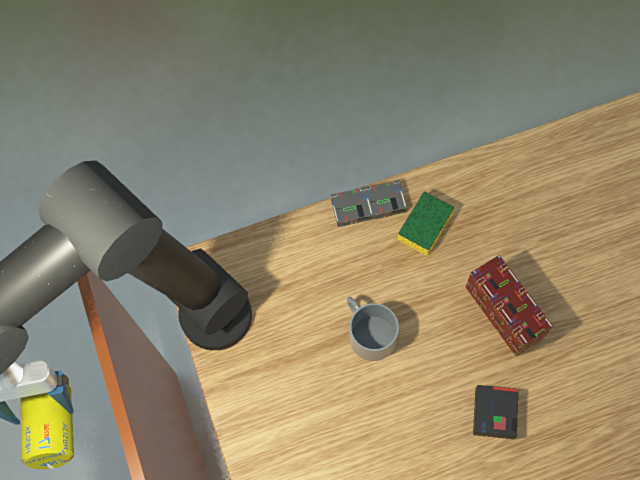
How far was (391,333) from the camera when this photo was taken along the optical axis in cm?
170.8

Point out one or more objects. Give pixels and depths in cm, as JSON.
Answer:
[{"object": "mug", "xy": [372, 330], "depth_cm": 171.2}, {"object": "sponge", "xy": [425, 223], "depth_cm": 175.0}]

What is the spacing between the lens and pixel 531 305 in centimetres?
163.3

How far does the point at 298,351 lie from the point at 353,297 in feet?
0.480

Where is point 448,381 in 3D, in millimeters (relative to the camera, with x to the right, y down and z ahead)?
(234, 258, 1677)

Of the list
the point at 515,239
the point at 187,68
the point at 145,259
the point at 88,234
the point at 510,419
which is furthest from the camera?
the point at 187,68

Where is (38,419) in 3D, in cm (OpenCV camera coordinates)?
(-42.8, 27.3, 140.1)

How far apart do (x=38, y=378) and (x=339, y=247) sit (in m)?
0.672

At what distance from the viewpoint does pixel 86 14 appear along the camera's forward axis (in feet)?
9.957

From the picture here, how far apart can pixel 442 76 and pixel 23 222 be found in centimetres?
136.8

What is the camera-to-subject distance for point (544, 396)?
166.2 cm

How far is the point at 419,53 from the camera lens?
2941 millimetres

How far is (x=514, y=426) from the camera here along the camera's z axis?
161.4cm

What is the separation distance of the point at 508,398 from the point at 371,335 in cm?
27.1

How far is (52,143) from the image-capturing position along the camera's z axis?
2866 mm

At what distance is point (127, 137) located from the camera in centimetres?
286.6

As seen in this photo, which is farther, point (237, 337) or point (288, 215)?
point (288, 215)

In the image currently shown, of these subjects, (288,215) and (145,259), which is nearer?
(145,259)
